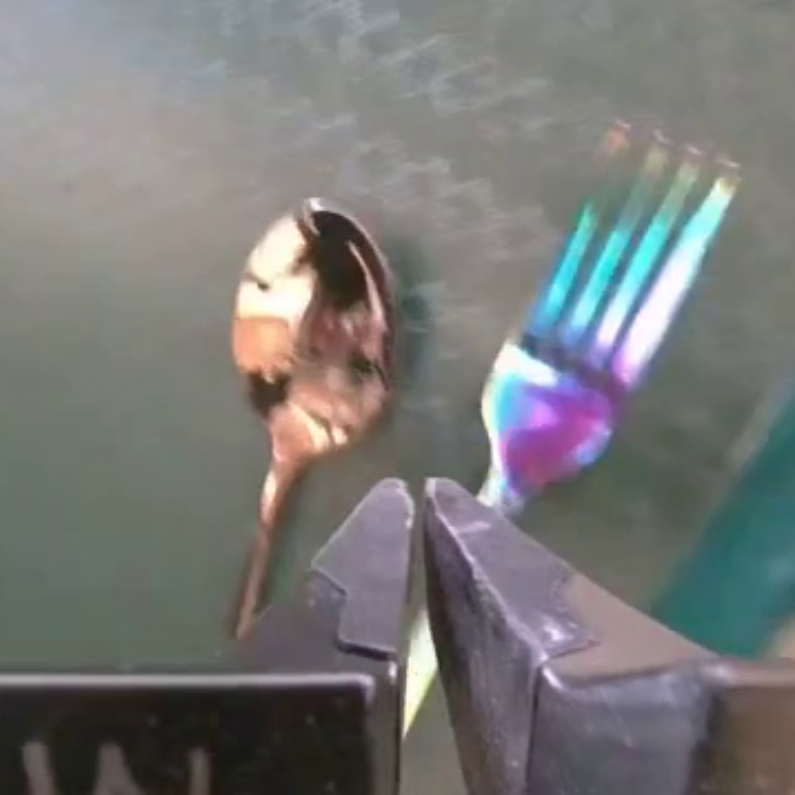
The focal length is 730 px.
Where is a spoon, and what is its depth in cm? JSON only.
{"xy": [312, 329], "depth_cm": 16.2}
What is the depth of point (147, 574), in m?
0.187
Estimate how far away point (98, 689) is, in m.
0.035
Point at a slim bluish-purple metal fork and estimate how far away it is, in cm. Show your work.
Position in the image: (578, 351)
Edges: (536, 297), (654, 355)
Size in the image = sqrt((654 - 536)**2 + (355 - 297)**2) = 131 px
Real size ~ 2.5 cm
Depth = focal length * real size / size in the image = 730 * 2.5 / 131 = 13.9 cm
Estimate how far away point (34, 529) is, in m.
0.198
